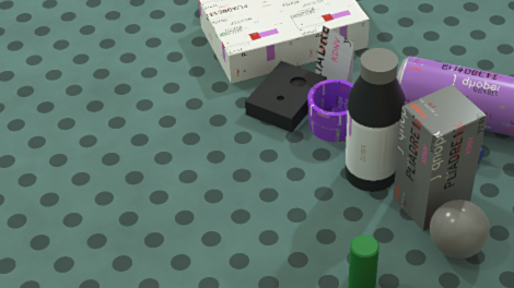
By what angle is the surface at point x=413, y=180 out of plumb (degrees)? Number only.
0
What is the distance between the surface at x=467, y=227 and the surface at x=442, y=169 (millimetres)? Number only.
50
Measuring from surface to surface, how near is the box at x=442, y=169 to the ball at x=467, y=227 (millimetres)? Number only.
4
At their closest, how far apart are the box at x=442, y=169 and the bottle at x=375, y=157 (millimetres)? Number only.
13
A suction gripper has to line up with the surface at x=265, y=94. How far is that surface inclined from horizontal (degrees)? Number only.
0
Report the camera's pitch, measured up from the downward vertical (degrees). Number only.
45
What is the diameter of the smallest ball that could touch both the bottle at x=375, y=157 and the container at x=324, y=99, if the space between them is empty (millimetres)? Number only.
22
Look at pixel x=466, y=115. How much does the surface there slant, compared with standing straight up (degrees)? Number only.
90
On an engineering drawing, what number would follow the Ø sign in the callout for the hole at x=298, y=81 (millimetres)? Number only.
16
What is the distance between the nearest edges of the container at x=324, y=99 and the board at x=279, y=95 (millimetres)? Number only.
5
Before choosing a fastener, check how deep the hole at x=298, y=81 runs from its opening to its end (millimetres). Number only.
4
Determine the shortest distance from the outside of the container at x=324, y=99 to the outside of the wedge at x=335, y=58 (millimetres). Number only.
13
